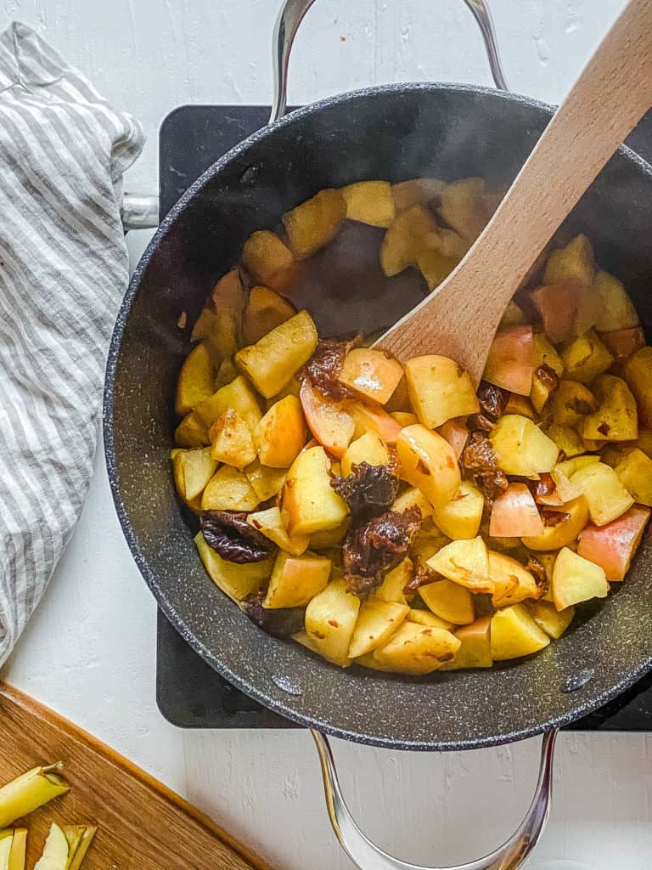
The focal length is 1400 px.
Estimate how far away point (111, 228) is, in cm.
62.7
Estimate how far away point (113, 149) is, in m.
0.625
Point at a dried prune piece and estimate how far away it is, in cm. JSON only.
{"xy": [377, 548], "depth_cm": 57.3}
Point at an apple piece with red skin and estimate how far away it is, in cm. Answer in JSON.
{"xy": [326, 420], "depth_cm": 60.0}
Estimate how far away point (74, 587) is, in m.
0.648
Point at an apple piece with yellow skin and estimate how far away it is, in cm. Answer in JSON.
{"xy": [417, 649], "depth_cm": 58.2}
